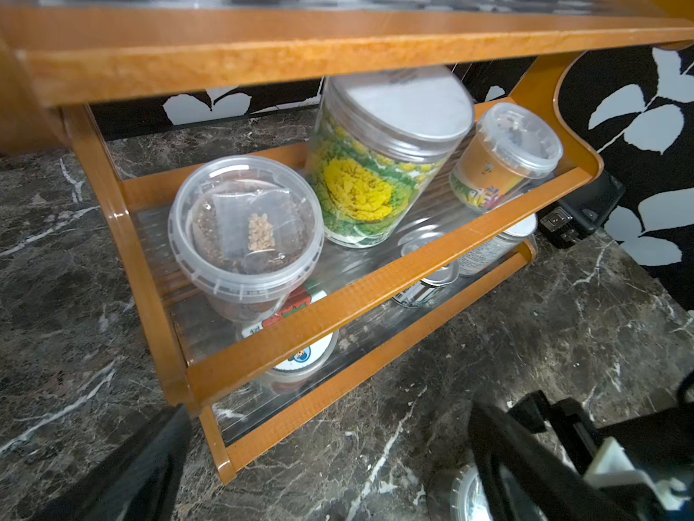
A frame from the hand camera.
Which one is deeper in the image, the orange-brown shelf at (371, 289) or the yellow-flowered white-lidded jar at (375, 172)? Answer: The more distant is the orange-brown shelf.
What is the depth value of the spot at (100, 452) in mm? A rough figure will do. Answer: Looks like 236 mm.
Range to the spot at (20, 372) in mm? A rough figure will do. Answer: That's 241 mm.
